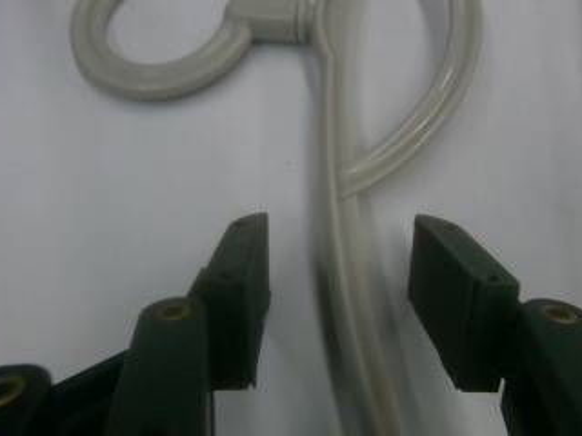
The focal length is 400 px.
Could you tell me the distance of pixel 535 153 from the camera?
118 millimetres

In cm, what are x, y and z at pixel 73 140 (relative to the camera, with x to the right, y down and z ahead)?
(-6.9, -2.5, 12.7)

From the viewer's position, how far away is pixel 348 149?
119 mm

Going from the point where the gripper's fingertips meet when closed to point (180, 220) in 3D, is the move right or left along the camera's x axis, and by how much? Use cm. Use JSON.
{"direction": "left", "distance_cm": 4.5}

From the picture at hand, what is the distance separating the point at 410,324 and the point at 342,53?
8.8cm

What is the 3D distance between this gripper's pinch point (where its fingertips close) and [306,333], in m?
0.027

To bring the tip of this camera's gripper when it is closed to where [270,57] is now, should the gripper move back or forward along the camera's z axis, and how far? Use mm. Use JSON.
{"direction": "forward", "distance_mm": 21}

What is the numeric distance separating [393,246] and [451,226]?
0.028 meters

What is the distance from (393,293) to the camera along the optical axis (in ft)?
0.355

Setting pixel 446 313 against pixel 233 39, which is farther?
pixel 233 39

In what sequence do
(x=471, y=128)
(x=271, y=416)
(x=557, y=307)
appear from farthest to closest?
(x=471, y=128), (x=271, y=416), (x=557, y=307)

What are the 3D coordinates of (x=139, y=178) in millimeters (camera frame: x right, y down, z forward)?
(-46, -12, 122)

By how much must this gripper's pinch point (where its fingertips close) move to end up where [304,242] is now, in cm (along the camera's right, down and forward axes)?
(-0.9, 0.1, 0.2)

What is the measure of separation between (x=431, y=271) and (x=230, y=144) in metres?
0.073

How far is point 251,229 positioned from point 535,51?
116mm

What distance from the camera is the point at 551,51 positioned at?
0.129m

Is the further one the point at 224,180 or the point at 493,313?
the point at 224,180

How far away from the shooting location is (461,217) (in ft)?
0.373

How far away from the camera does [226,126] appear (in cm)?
12.6

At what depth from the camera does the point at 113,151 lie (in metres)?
0.125

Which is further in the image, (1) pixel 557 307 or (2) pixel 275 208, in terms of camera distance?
(2) pixel 275 208

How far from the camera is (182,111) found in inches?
5.05

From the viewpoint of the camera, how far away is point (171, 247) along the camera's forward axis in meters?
0.115

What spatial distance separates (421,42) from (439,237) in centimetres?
8.4

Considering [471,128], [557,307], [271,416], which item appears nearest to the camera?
[557,307]

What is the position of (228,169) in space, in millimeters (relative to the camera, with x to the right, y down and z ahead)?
(-19, -15, 122)

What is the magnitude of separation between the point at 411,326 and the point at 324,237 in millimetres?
34
